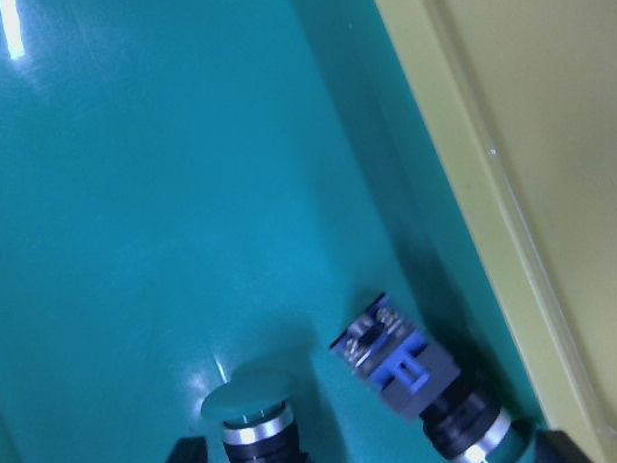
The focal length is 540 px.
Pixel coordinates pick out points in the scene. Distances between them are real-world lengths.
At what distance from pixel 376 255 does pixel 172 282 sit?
88 millimetres

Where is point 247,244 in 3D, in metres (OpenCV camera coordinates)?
(-0.026, 0.006, 0.231)

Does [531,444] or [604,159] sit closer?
[531,444]

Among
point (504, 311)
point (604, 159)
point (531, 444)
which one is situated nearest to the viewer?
point (531, 444)

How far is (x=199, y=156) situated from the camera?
232mm

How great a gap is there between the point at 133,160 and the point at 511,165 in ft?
0.513

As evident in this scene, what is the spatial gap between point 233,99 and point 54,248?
0.102 m

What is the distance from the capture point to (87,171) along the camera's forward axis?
238mm

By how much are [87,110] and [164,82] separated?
3.6 cm

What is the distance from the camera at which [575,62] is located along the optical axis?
211 mm

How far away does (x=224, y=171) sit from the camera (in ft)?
0.757

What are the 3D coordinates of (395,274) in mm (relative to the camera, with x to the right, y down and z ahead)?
(36, 18, 223)

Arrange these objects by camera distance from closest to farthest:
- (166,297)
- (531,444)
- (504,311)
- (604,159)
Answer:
(531,444), (504,311), (604,159), (166,297)

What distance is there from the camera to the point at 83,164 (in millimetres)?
238

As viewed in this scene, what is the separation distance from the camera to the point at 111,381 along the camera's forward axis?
241 millimetres

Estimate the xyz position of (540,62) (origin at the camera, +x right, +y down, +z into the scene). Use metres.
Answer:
(0.091, -0.066, 0.212)

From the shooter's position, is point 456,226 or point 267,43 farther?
point 267,43

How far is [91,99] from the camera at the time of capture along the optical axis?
23.7cm

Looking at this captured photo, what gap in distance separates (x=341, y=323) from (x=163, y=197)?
93 millimetres

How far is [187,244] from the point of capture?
23.4 centimetres

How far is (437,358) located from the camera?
0.189 metres

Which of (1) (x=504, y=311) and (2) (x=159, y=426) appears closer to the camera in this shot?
(1) (x=504, y=311)

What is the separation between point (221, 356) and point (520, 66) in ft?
0.561
